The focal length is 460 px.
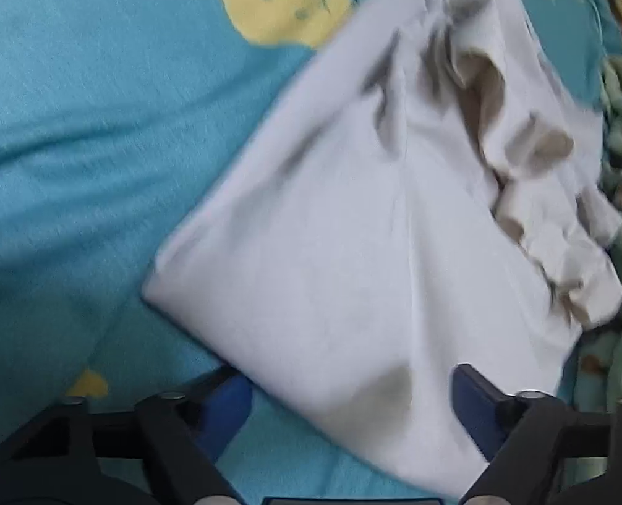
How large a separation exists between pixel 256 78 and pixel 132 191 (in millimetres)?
68

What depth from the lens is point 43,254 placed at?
12.2 cm

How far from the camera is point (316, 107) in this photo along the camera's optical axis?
0.584 ft

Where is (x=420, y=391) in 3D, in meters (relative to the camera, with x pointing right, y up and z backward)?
(0.044, -0.057, -0.181)

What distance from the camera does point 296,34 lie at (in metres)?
0.19

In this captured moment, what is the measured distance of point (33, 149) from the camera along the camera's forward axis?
12.3 centimetres

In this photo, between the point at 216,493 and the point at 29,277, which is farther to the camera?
the point at 29,277

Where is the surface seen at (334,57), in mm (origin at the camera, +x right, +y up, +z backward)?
(9, 84, -186)

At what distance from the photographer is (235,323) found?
0.14 meters

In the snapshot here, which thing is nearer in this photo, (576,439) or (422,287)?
(576,439)

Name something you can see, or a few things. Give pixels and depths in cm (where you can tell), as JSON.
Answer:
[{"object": "teal bedsheet", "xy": [8, 111], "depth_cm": 11.7}, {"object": "white T-shirt", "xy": [350, 235]}]

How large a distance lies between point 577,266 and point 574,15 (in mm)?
504

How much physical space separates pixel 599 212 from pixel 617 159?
35.9 cm

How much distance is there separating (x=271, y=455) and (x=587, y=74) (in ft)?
2.08

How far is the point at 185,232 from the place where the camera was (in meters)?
0.14

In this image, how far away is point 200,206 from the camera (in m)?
0.15

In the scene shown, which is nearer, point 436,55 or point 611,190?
point 436,55

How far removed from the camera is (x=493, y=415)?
0.10m
